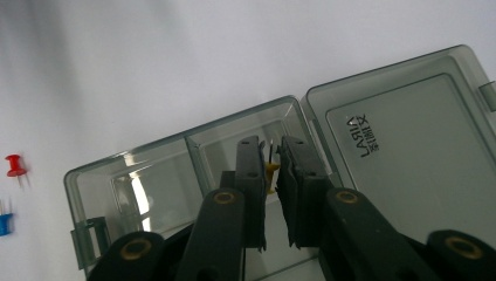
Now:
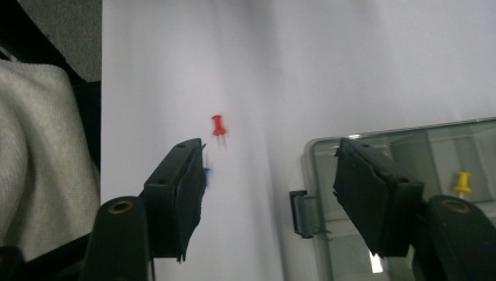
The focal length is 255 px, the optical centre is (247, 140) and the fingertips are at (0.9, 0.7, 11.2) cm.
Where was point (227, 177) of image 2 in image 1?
[37, 217]
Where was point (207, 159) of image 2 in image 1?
[10, 204]
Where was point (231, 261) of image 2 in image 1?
out of view
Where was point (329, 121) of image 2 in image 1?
[132, 137]
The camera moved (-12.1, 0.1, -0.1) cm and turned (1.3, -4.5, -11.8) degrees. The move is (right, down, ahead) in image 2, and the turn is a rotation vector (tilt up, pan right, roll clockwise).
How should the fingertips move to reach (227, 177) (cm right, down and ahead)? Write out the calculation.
In image 1: (37, 217)
Lens distortion: small
Without the rotation = (37, 217) rotated by (-1.3, 4.5, 11.8) degrees = (57, 178)
Parallax in x = 57 - 227 = -170 px
Pixels from centre = 57 - 247 = -190 px
Depth = (focal length × move right - pixels from centre × move ahead) / parallax = (255 × (-12.1) - (-190) × (-0.1)) / (-170) = (-3085.5 - 19) / (-170) = -3104.5 / (-170) = 18.3 cm
Right of the camera = (x - centre x) × depth / focal length = (227 - 247) × 18.3 / 255 = -1.4 cm
Down from the camera = (y - centre y) × depth / focal length = (177 - 140) × 18.3 / 255 = 2.7 cm
From the fingertips = (right, down, depth) - fingertips = (-1.4, 2.7, 18.3) - (0.9, 0.7, 11.2) = (-2.3, 2.0, 7.1) cm
Would the fingertips close on that exact spot? no
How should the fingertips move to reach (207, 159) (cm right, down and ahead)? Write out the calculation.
In image 1: (10, 204)
Lens distortion: small
Without the rotation = (10, 204) rotated by (-1.3, 4.5, 11.8) degrees = (36, 161)
Parallax in x = 36 - 207 = -171 px
Pixels from centre = 36 - 247 = -211 px
Depth = (focal length × move right - pixels from centre × move ahead) / parallax = (255 × (-12.1) - (-211) × (-0.1)) / (-171) = (-3085.5 - 21.1) / (-171) = -3106.6 / (-171) = 18.2 cm
Right of the camera = (x - centre x) × depth / focal length = (207 - 247) × 18.2 / 255 = -2.9 cm
Down from the camera = (y - centre y) × depth / focal length = (159 - 140) × 18.2 / 255 = 1.4 cm
From the fingertips = (right, down, depth) - fingertips = (-2.9, 1.4, 18.2) - (0.9, 0.7, 11.2) = (-3.8, 0.7, 7.0) cm
Would the fingertips close on that exact spot? no
